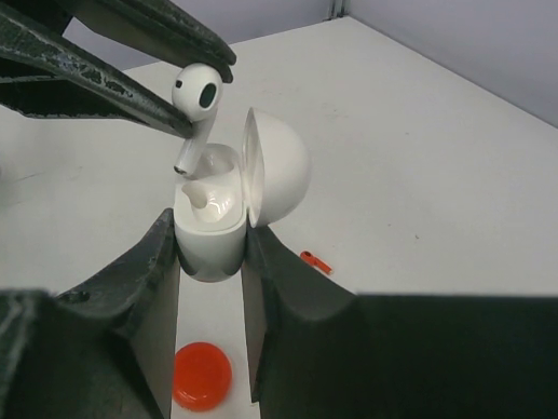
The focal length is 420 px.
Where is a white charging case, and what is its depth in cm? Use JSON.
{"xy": [259, 187], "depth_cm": 11.1}
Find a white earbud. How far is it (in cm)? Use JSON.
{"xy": [196, 91], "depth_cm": 10.9}
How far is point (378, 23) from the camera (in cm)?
80.9
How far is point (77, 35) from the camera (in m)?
0.71
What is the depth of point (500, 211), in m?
0.44
